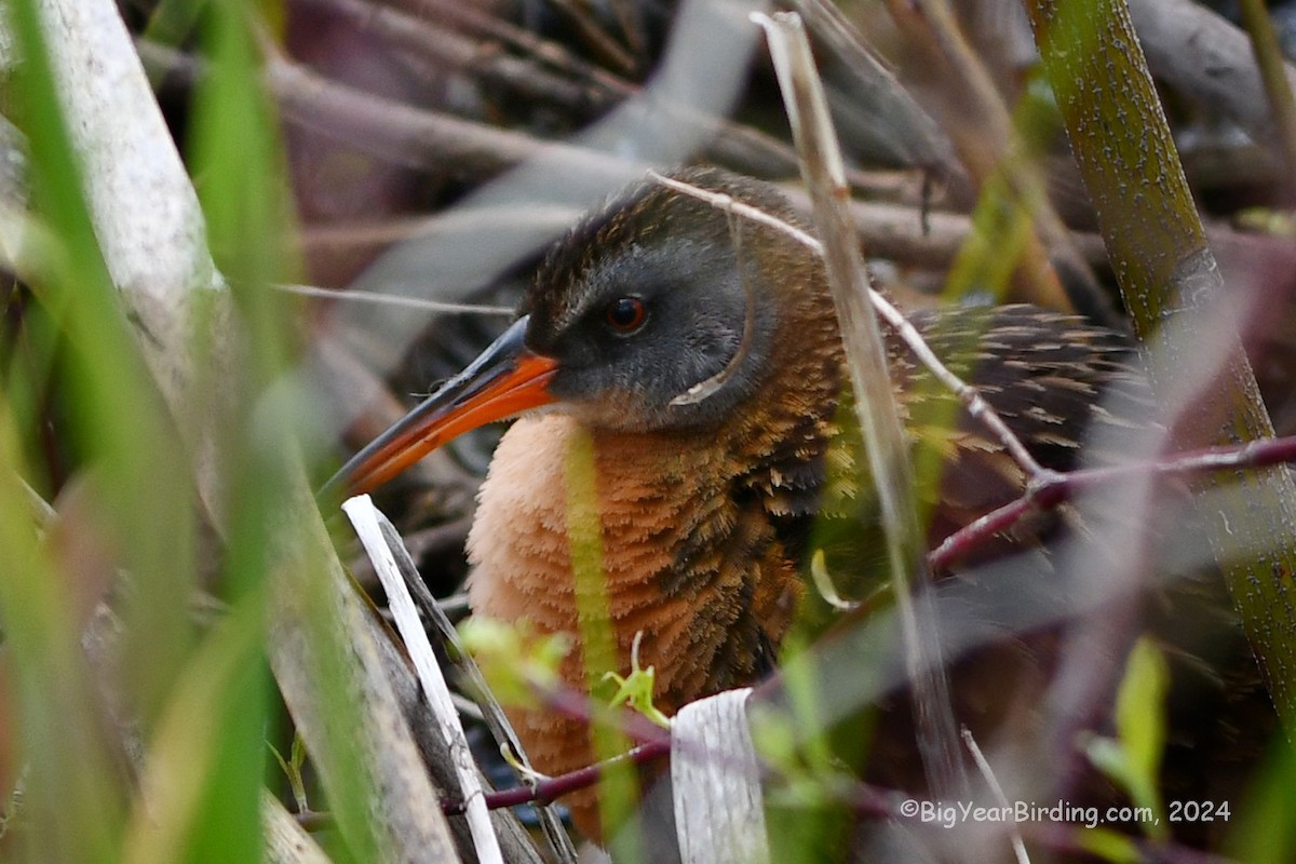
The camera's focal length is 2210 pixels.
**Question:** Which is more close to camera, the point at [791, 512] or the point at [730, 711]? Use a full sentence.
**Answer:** In this photo, of the point at [791, 512] and the point at [730, 711], the one closer to the camera is the point at [730, 711].

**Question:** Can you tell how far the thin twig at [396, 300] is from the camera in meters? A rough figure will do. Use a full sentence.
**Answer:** The z-distance from the camera to the thin twig at [396, 300] is 0.37 m.

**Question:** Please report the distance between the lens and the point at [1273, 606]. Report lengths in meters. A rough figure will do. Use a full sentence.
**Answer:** The estimated depth of the point at [1273, 606] from the camera is 0.27 m.

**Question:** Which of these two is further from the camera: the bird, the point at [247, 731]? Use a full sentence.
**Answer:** Out of the bird and the point at [247, 731], the one further from the camera is the bird.

